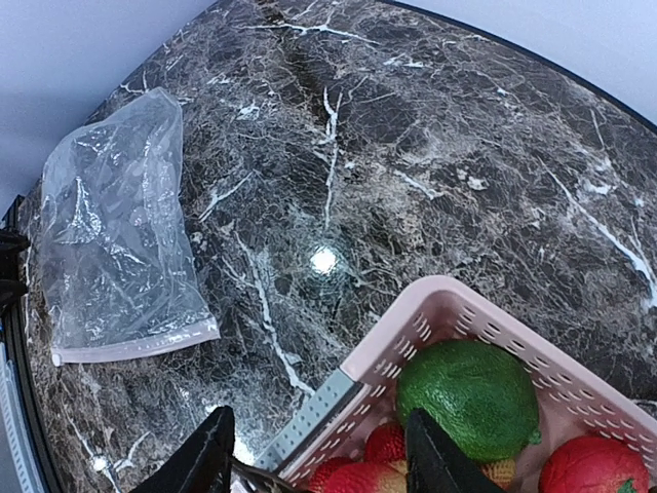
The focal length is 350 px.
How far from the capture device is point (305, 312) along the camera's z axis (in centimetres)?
26.2

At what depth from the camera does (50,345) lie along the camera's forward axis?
0.357 m

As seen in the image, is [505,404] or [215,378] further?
[215,378]

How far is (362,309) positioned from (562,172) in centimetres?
19.5

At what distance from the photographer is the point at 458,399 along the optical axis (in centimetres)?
14.3

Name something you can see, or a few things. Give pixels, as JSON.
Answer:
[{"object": "bag", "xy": [113, 236]}]

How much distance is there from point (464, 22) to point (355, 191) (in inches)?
10.95

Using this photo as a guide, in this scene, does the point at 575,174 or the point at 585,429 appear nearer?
the point at 585,429

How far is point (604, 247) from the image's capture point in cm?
20.0

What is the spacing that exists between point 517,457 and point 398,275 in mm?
152

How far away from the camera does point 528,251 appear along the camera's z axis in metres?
0.222

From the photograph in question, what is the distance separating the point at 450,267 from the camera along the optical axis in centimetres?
23.8

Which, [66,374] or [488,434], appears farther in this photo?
[66,374]

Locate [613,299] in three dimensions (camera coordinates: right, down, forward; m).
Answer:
(0.206, 0.036, 0.185)

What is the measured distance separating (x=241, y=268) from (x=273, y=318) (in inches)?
2.22

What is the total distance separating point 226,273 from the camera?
0.301m

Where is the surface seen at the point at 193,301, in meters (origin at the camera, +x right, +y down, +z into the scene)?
(-0.113, 0.049, 0.300)

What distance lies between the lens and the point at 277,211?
308 mm
